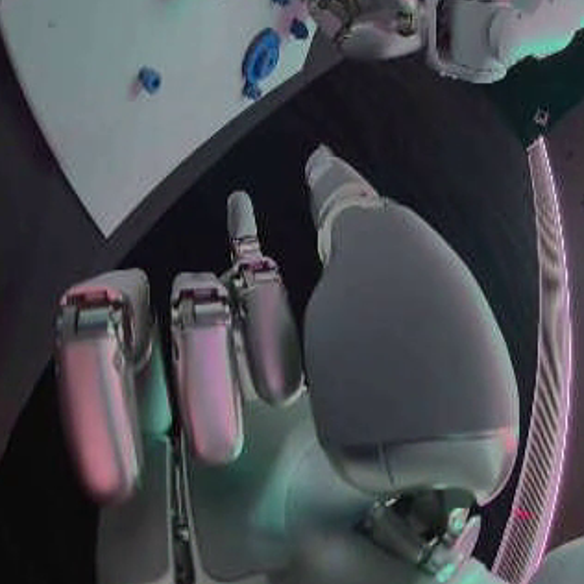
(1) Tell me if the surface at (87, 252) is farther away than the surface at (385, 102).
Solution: No.
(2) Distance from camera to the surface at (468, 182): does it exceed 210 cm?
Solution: No.
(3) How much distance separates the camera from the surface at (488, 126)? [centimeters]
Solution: 143.4 cm.
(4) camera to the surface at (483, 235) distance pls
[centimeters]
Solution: 106.0 cm.
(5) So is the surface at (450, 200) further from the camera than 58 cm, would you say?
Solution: Yes.
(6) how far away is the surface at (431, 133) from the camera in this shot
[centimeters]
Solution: 112.9 cm.
